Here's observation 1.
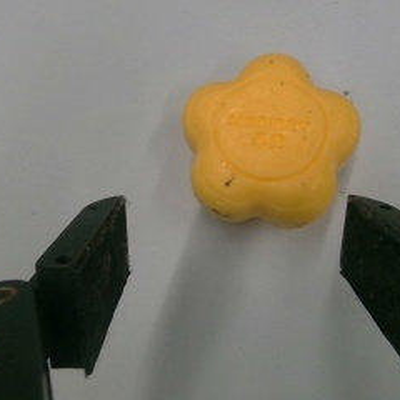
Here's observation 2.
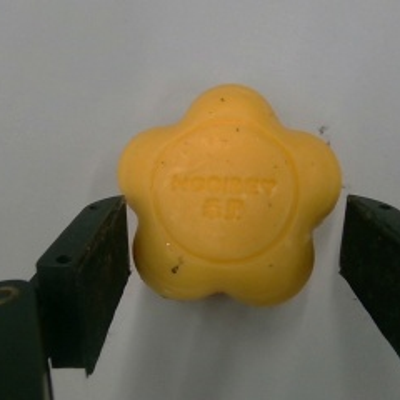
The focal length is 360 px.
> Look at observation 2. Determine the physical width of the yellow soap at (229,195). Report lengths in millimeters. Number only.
59
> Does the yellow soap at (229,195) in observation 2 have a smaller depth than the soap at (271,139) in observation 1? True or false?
true
